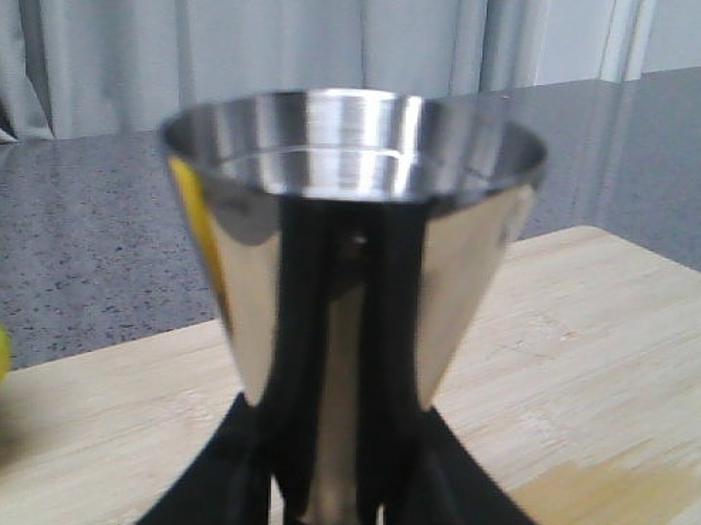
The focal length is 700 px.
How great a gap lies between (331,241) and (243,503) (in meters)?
0.036

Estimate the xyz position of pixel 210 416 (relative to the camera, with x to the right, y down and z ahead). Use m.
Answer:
(-0.044, 0.048, 0.220)

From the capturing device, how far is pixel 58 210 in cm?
40.4

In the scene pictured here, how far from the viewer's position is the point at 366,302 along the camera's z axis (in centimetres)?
6.8

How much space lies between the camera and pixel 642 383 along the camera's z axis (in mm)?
252

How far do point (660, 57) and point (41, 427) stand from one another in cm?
92.2

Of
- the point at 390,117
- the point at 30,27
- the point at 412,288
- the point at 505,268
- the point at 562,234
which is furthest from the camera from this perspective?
the point at 30,27

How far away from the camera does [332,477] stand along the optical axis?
0.089 m

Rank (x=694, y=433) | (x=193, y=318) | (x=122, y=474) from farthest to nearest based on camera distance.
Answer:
(x=193, y=318)
(x=694, y=433)
(x=122, y=474)

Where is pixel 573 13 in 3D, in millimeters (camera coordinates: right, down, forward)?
(255, -284, 802)

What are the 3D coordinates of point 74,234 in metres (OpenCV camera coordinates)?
(-0.149, -0.015, 0.376)

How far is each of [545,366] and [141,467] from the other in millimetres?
144

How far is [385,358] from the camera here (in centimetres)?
7.5

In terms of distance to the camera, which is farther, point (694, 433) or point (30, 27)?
point (30, 27)

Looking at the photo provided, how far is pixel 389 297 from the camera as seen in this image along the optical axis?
0.068m

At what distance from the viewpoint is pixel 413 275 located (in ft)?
0.221

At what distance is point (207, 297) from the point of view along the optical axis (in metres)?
0.323

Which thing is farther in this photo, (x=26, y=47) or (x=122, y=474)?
(x=26, y=47)

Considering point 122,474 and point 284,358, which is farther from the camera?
point 122,474

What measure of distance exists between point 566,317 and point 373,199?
247 mm

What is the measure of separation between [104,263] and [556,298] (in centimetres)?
21.6

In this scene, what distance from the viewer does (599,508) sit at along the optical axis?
0.648 ft
